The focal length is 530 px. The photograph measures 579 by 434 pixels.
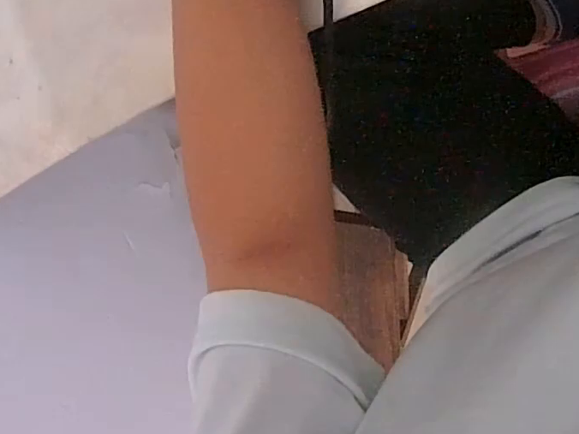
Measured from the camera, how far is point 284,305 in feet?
0.877

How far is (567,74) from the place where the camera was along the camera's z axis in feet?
1.499

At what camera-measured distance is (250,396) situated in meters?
0.240

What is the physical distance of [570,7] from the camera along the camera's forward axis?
540 mm

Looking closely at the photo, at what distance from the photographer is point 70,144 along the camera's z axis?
0.414 metres

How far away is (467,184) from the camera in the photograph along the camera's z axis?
1.434 feet
